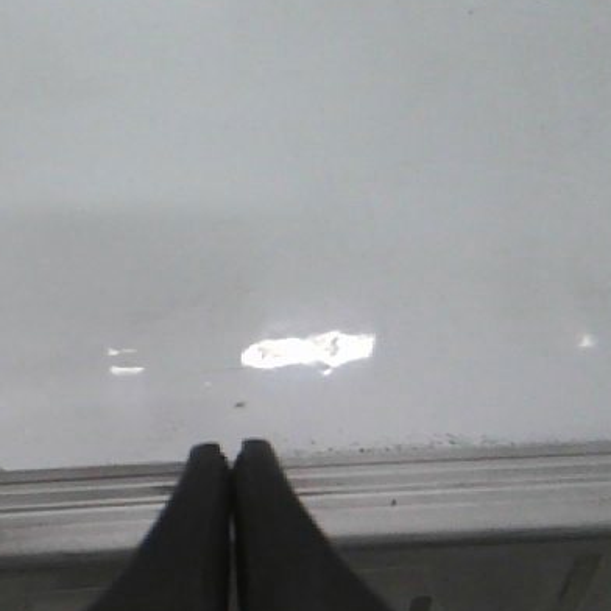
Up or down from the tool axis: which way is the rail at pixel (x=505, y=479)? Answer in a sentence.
To aim directly at the rail at pixel (x=505, y=479), the end effector must shift, in its own frame, down.
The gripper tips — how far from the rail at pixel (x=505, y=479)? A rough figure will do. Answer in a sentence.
From the end effector fingertips to the rail at pixel (x=505, y=479) it is 0.08m.
